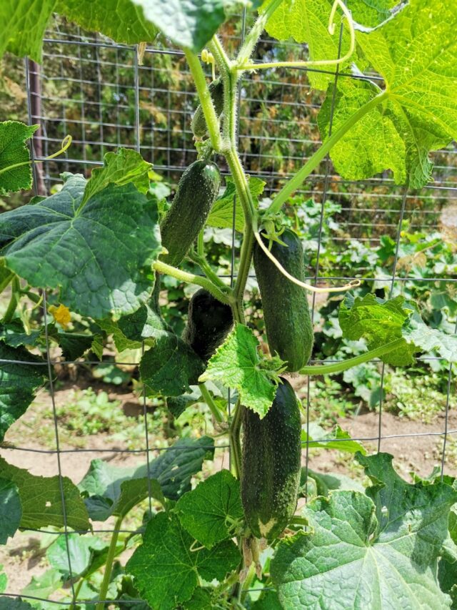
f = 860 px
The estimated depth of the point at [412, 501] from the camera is 67.8cm.
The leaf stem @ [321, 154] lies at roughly 63.9cm from the camera.
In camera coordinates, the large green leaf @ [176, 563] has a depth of 67.0cm.
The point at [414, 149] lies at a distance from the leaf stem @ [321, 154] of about 13.2cm.
